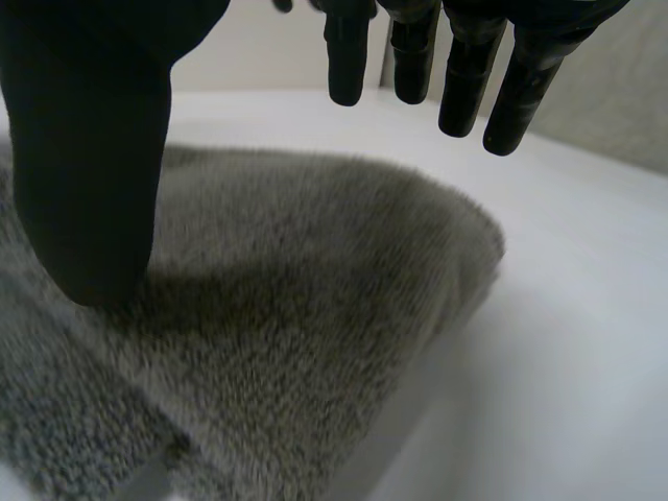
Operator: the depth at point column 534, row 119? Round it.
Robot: Somewhere near 66 cm.
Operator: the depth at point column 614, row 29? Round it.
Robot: Somewhere near 55 cm.
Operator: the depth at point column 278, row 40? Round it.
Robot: Somewhere near 70 cm.
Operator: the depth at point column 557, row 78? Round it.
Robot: Somewhere near 62 cm.
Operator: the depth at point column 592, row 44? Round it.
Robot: Somewhere near 57 cm.
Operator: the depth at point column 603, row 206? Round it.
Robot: Somewhere near 45 cm.
